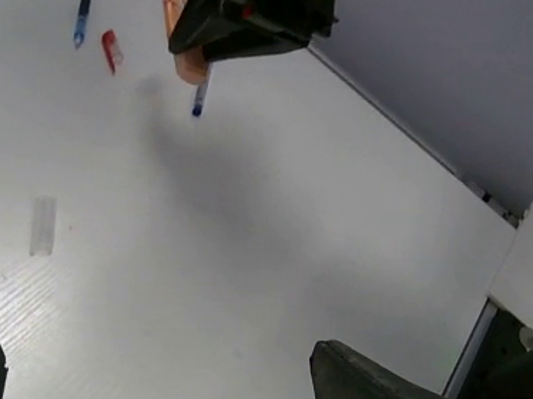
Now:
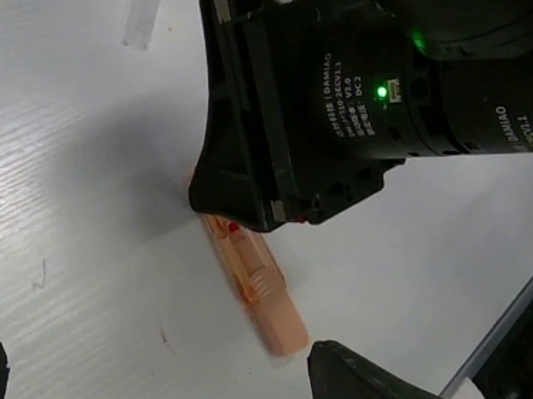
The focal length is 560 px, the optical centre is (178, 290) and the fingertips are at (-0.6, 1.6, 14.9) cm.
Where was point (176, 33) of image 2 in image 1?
[77, 229]
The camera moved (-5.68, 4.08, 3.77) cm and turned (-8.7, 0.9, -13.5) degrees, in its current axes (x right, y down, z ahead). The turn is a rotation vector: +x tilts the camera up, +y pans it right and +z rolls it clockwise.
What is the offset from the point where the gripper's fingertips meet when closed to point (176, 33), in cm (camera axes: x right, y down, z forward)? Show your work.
In image 1: (77, 229)
Lens distortion: small
Corrected for the turn = (77, 229) rotated by (8.7, -0.9, 13.5) degrees = (92, 117)
Disparity in x = 92 - 176 = -84 px
Pixels from centre = 92 - 178 = -86 px
Depth = (focal length * move right - pixels from centre * move ahead) / disparity = (560 * (-5.68) - (-86) * 3.77) / (-84) = (-3180.8 - (-324.22)) / (-84) = -2856.58 / (-84) = 34.0 cm
Right of the camera = (x - centre x) * depth / focal length = (176 - 178) * 34.0 / 560 = -0.1 cm
Down from the camera = (y - centre y) * depth / focal length = (33 - 290) * 34.0 / 560 = -15.6 cm
From the fingertips = (right, down, depth) - fingertips = (-0.1, -15.6, 34.0) - (-0.6, 1.6, 14.9) = (0.5, -17.2, 19.1) cm
Between the fingers? no
